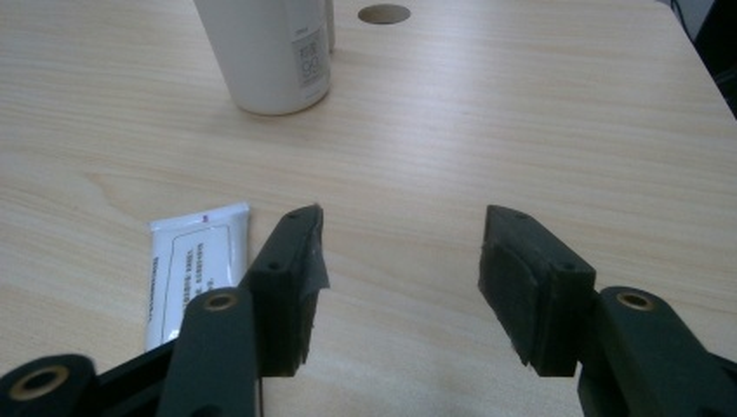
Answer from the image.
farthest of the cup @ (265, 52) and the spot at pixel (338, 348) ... The cup @ (265, 52)
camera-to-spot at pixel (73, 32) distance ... 361 millimeters
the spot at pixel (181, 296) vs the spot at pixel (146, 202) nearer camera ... The spot at pixel (181, 296)
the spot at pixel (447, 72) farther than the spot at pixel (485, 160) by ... 65 millimeters
